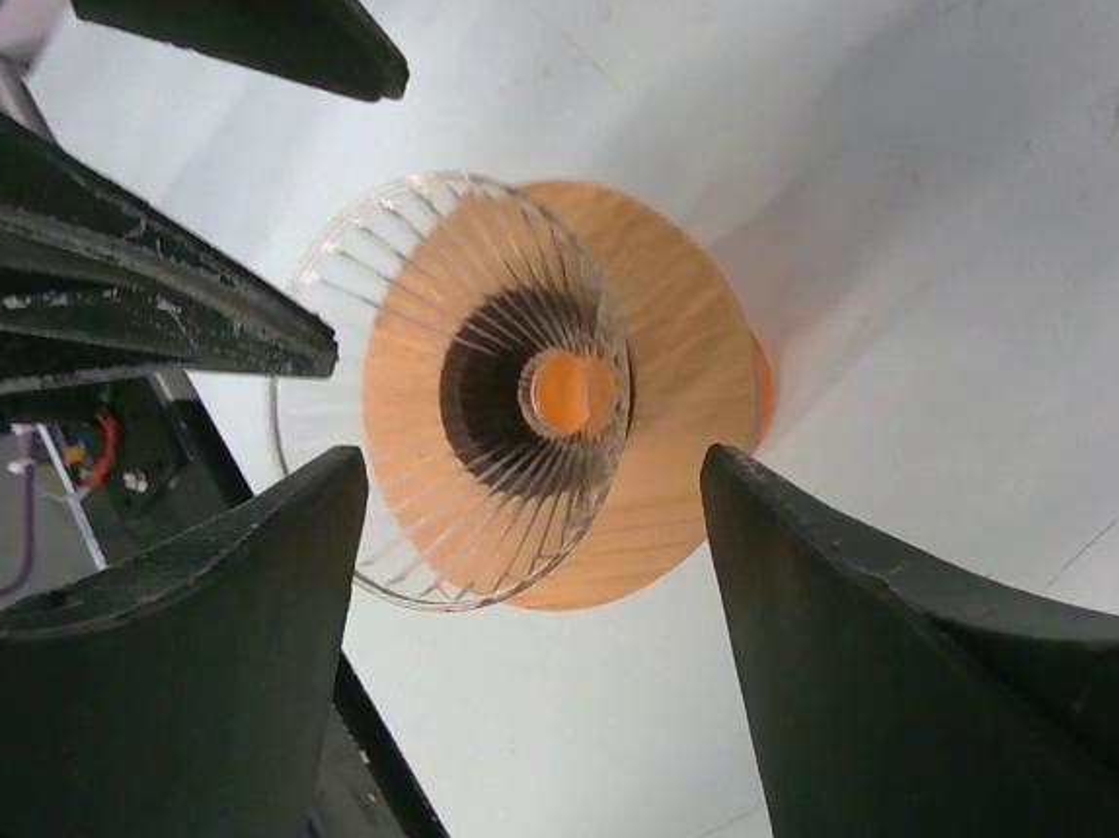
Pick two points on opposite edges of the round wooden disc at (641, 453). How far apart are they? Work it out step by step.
Actual size ~ 9.8 cm
Opposite edges: (638, 588), (649, 208)
Size in the image = sqrt((649 - 638)**2 + (588 - 208)**2) = 380 px
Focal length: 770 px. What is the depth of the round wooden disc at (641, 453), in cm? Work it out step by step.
Distance from the camera = focal length * actual size / size in the image = 770 * 9.8 / 380 = 19.9 cm
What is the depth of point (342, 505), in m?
0.13
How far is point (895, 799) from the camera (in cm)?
7.4
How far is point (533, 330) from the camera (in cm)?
22.3
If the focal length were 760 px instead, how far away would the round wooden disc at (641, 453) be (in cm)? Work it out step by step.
Distance from the camera = focal length * actual size / size in the image = 760 * 9.8 / 380 = 19.6 cm
